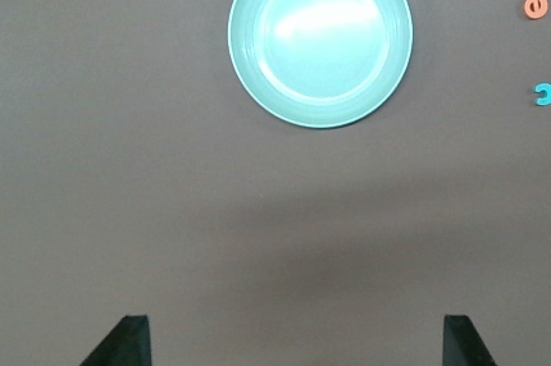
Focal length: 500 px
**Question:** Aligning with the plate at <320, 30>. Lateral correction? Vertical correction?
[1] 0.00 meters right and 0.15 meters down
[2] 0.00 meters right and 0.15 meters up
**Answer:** 2

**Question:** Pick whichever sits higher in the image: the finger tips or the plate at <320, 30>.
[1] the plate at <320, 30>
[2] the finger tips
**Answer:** 1

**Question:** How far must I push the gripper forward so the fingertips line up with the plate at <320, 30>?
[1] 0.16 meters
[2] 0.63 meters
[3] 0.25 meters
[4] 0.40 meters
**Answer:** 4

